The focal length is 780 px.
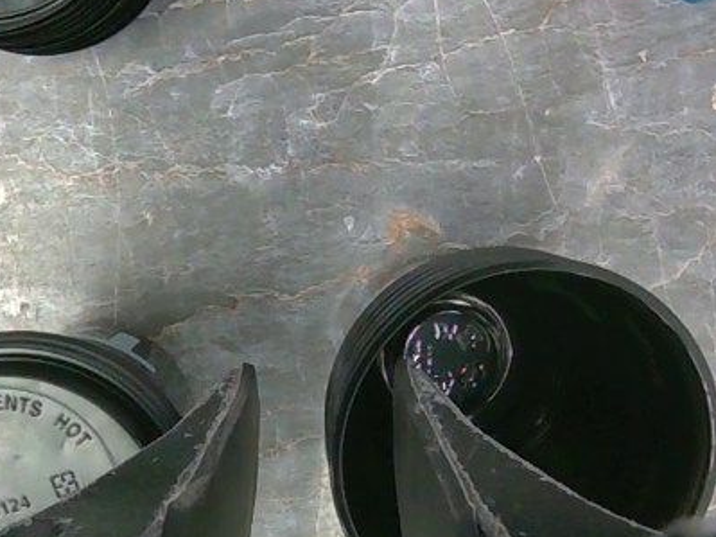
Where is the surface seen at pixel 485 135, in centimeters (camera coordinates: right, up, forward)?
(4.6, 4.8, 28.7)

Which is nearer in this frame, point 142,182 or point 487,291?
point 487,291

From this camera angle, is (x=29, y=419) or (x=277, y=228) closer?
(x=29, y=419)

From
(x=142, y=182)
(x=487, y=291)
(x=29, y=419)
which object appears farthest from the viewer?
(x=142, y=182)

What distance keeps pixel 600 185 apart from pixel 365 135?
0.295 feet

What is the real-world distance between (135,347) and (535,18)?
18.2 centimetres

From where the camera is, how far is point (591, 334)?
23.2 cm

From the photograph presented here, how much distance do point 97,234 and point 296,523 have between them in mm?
134

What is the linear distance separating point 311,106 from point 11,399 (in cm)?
14.8

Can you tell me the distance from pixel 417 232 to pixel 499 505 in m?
0.21

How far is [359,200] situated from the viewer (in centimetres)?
28.6

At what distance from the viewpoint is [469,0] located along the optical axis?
281 millimetres

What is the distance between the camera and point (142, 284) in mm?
284

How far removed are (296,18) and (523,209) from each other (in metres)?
0.11

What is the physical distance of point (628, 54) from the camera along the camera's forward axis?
0.29m

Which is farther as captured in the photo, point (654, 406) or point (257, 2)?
point (257, 2)

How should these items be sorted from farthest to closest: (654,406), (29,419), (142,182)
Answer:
(142,182), (654,406), (29,419)

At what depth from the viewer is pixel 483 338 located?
26.7 centimetres

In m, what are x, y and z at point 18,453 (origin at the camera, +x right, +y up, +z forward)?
(-0.083, -0.045, 0.185)

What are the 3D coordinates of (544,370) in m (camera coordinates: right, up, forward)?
(0.062, -0.034, 0.261)

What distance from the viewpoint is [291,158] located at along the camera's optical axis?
11.13 inches

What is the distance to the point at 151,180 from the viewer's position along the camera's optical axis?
0.28 metres

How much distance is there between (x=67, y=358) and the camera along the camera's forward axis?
190 mm
